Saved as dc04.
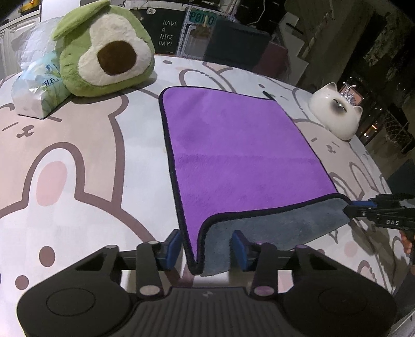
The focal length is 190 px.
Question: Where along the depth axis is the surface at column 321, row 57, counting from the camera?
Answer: 2.024 m.

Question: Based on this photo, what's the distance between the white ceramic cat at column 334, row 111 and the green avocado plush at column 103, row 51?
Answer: 0.556 m.

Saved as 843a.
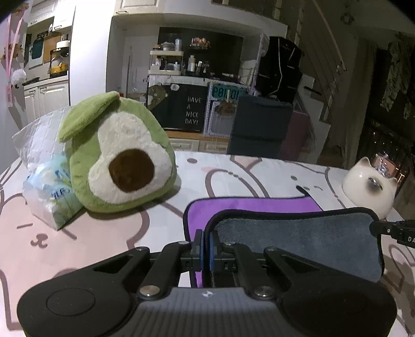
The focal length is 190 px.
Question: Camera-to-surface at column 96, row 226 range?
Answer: 0.252 m.

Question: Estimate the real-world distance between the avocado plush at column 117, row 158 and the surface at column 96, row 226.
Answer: 0.105 m.

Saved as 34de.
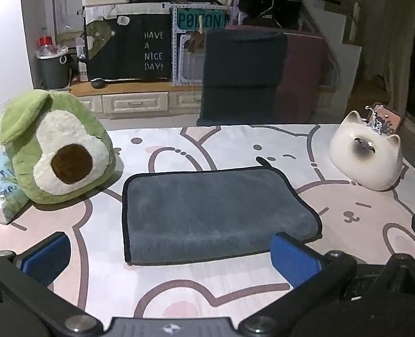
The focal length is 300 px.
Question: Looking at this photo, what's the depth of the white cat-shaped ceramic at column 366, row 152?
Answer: 0.552 m.

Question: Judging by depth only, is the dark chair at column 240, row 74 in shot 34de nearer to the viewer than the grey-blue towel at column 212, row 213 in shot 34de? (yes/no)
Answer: No.

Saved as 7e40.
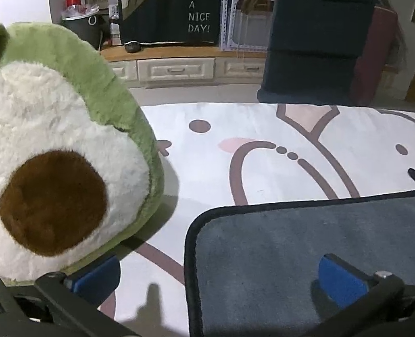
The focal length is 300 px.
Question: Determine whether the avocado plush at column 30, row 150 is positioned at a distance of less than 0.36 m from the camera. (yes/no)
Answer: Yes.

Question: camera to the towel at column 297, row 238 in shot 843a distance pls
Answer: 0.214 m.

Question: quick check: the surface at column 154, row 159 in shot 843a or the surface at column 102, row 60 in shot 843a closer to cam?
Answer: The surface at column 154, row 159 in shot 843a.

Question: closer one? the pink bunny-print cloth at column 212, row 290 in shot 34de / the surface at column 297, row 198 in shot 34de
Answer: The pink bunny-print cloth at column 212, row 290 in shot 34de.

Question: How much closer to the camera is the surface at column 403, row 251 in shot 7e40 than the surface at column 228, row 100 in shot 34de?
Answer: 1.136 m.

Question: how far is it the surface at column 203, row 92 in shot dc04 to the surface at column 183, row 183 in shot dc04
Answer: 0.223 m.

